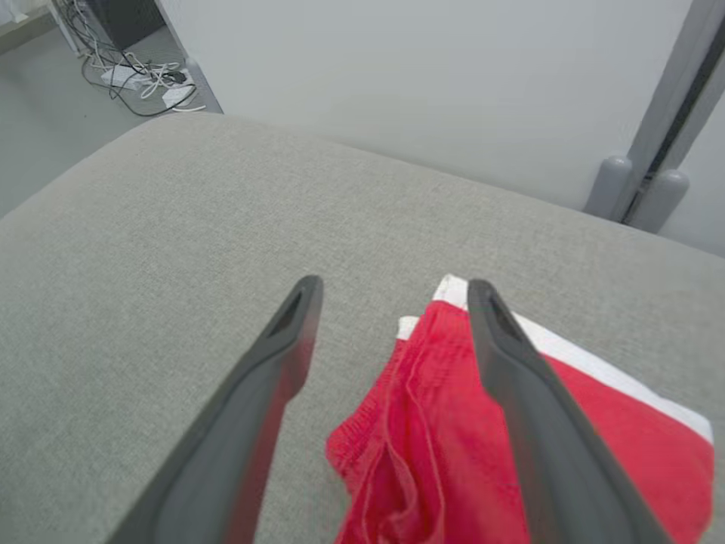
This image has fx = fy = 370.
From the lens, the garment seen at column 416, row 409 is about 0.16 m away.
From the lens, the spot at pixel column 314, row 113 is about 0.81 m away.
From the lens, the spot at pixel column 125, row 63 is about 1.66 m away.
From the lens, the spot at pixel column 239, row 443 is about 0.06 m away.
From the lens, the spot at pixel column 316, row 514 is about 0.19 m away.
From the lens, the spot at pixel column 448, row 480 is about 0.14 m away.
